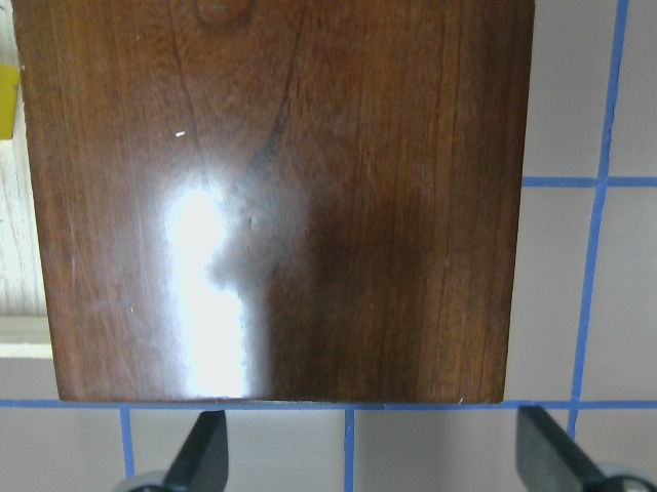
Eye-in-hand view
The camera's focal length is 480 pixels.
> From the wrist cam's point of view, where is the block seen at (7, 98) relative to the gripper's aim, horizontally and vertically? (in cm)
23.2 cm to the left, 13.9 cm up
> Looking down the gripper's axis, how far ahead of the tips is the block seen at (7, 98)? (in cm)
17.5 cm
